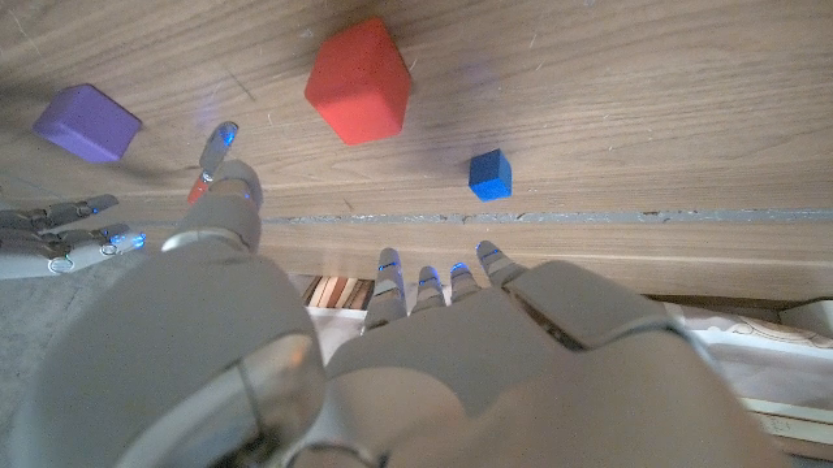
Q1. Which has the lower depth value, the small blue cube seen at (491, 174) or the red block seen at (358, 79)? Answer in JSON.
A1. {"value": "red block"}

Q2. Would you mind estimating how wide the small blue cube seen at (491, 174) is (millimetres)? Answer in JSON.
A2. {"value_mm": 35}

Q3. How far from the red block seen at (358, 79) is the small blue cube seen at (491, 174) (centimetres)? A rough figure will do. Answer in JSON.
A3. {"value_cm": 12}

